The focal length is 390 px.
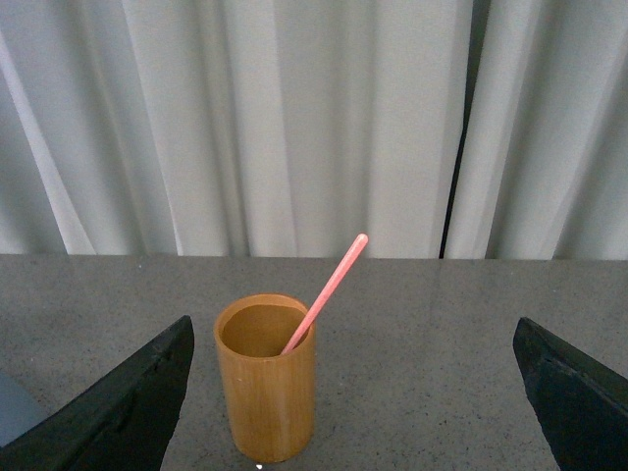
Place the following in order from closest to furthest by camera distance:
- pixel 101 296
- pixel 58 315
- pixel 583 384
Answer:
1. pixel 583 384
2. pixel 58 315
3. pixel 101 296

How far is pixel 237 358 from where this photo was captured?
0.935 ft

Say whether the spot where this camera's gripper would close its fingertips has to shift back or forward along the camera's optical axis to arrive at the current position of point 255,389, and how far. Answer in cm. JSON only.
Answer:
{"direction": "forward", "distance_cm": 19.5}

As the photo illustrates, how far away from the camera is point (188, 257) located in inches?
25.58

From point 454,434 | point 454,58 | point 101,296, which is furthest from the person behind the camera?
point 101,296

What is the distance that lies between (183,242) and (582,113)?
607mm

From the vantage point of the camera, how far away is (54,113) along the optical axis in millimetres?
528

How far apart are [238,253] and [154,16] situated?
0.375 meters

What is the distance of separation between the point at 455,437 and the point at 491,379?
89 mm

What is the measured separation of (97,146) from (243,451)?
18.60 inches

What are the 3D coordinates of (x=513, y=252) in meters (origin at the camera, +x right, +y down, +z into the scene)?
(0.332, 0.020, 0.648)

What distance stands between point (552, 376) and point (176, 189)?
22.51 inches

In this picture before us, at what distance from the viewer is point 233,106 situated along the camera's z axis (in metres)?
0.552

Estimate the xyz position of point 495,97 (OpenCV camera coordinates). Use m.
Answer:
(0.236, -0.187, 0.506)

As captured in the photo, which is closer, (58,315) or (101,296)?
(58,315)

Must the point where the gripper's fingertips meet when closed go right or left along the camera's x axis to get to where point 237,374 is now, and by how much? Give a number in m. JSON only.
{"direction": "left", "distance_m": 0.066}

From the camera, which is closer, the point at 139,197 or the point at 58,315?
the point at 58,315

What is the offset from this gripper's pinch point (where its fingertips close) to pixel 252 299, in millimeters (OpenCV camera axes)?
(-62, 29, 240)

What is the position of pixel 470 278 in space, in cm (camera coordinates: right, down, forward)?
(23.6, 5.7, 59.1)

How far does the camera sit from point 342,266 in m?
0.286

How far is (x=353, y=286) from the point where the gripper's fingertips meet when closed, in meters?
0.481

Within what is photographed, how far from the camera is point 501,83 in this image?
1.627 feet

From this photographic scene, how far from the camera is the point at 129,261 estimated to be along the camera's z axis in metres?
0.639

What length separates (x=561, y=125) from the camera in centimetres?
52.9

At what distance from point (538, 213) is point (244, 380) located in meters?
0.521

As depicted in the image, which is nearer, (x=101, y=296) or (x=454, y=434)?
(x=454, y=434)

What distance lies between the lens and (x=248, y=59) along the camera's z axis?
48.5cm
